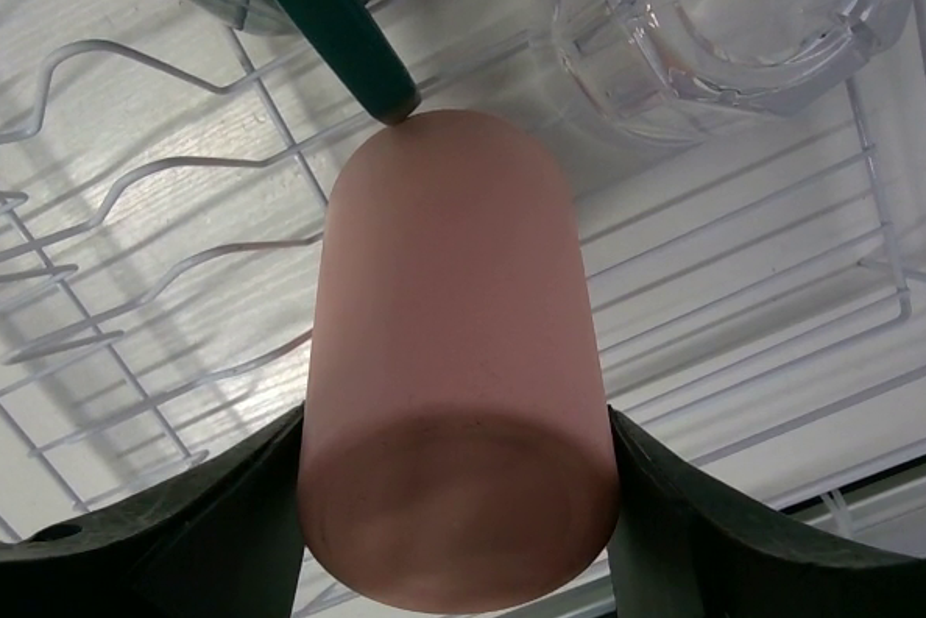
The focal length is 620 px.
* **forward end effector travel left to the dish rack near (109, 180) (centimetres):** 13
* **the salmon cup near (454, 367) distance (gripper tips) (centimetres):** 5
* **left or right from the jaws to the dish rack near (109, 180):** left
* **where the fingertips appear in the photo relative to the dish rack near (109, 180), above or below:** below
